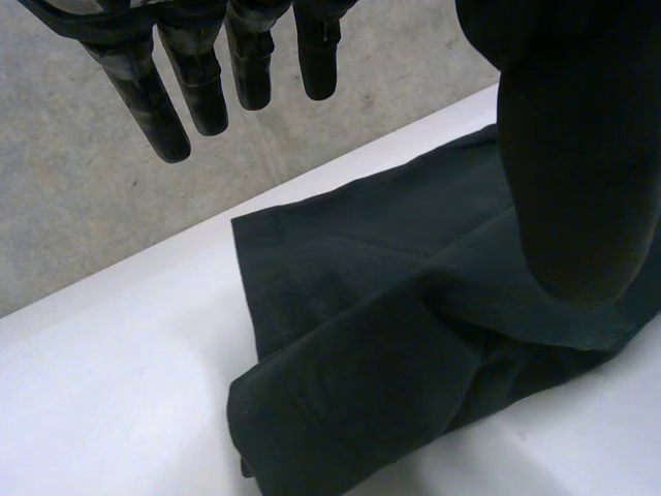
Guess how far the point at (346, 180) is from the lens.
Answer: 62.5 cm
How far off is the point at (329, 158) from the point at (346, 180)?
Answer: 12.8 cm
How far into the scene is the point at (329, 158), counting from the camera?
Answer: 73.5 cm
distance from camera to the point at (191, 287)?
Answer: 51.4 cm
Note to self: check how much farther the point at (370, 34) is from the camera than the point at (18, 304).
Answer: 9.8 cm
